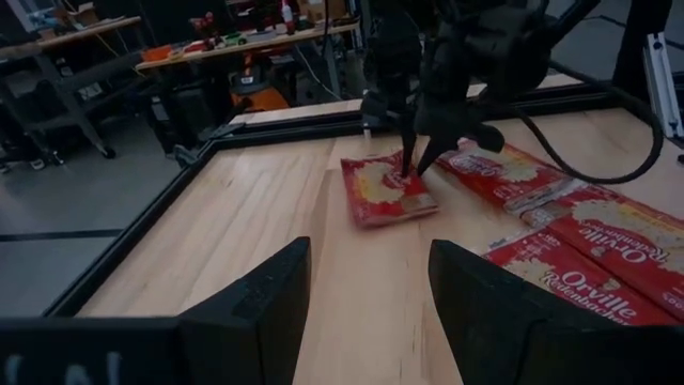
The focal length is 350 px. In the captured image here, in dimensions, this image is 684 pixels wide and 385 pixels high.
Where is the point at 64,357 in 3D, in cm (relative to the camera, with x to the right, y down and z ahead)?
(-2.8, 1.6, 3.4)

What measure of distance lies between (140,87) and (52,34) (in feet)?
2.598

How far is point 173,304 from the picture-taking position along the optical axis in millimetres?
373

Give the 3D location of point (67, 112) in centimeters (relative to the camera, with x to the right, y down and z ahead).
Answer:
(-258.3, -77.6, 319.7)

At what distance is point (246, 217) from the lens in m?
0.485

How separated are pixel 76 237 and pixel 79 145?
1.779 meters

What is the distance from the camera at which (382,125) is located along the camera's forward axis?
616 mm

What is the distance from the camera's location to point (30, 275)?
1933mm

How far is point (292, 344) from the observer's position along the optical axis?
8.1cm

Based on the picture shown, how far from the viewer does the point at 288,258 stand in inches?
3.45

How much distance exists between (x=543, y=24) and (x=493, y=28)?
42 millimetres

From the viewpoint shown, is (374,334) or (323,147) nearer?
(374,334)

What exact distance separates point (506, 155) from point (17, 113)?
13.475 feet

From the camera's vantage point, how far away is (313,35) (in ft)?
8.553

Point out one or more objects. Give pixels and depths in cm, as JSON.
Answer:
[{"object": "table", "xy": [267, 214], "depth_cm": 48.3}]

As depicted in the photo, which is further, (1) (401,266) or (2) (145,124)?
(2) (145,124)

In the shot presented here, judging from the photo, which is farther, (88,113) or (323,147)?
(88,113)

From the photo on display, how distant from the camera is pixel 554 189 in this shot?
15.39 inches
